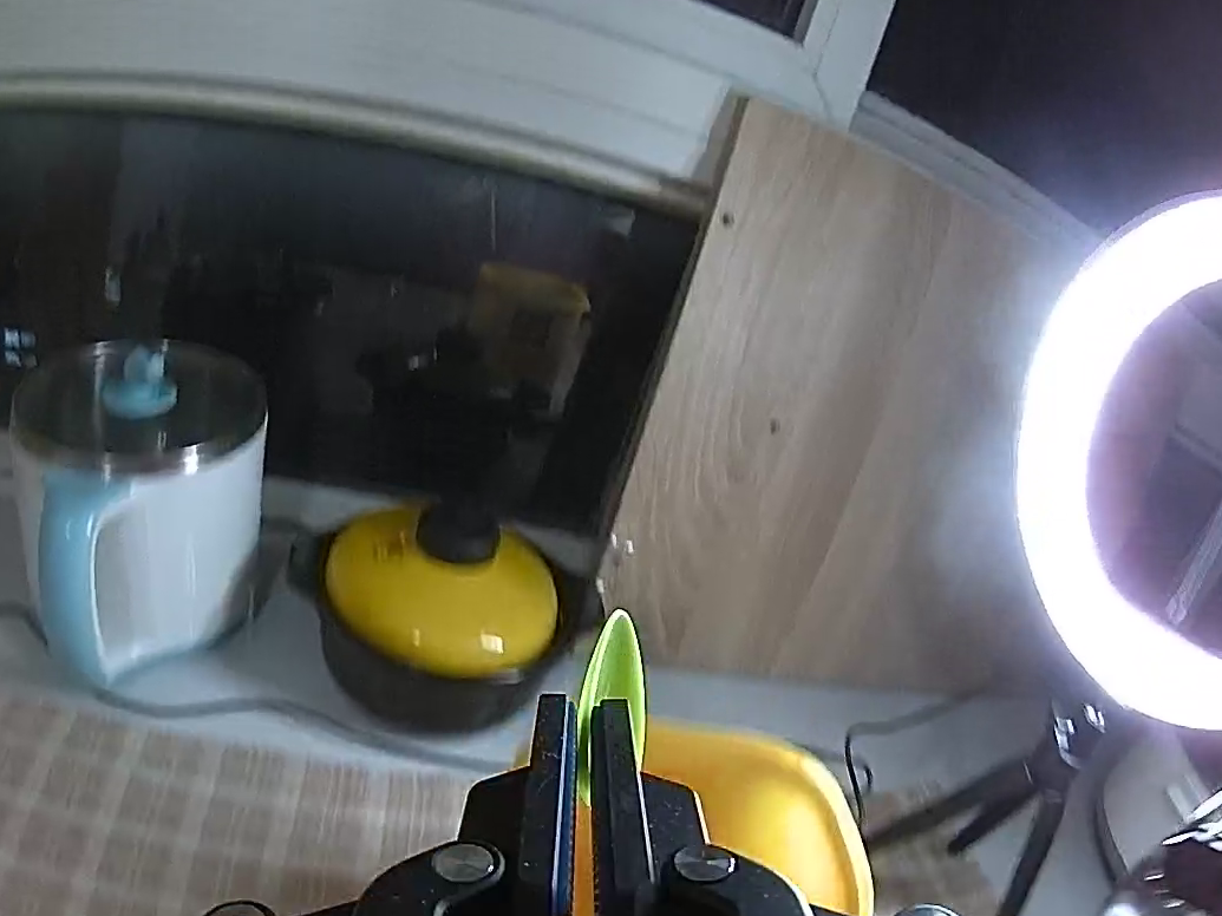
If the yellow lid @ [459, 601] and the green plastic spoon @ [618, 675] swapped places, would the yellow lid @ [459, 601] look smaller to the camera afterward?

No

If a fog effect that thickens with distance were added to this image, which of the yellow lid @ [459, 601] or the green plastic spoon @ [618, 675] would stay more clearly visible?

The green plastic spoon

